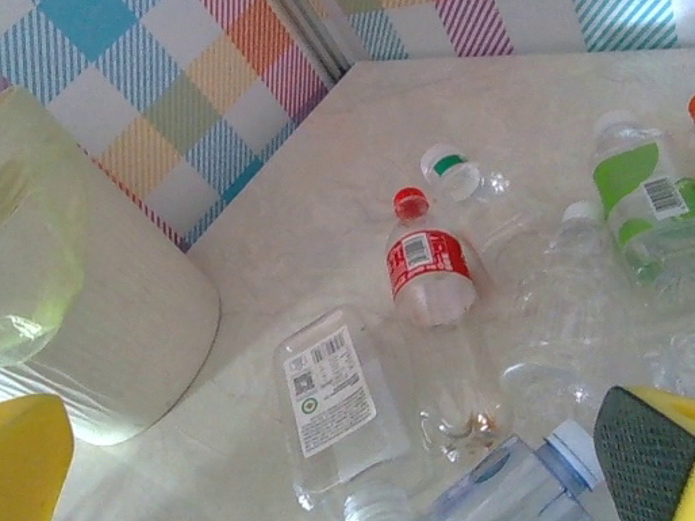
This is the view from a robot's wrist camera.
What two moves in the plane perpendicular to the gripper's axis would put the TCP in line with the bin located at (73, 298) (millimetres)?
Left: 207 millimetres, down: 176 millimetres.
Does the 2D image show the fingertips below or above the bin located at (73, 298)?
Below.
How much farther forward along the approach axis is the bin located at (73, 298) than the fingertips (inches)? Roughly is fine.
11 inches.
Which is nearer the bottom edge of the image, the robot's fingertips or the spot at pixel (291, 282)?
The robot's fingertips.
